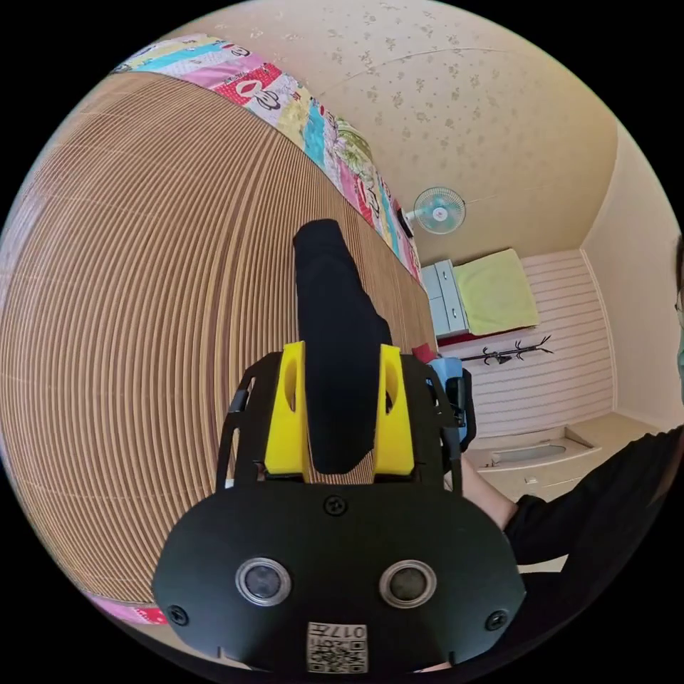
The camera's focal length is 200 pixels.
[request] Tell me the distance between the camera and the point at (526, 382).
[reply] 150 centimeters
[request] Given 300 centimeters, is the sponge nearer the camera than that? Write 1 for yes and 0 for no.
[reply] Can't see any sponge
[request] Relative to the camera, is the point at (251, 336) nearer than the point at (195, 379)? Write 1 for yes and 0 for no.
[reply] 0
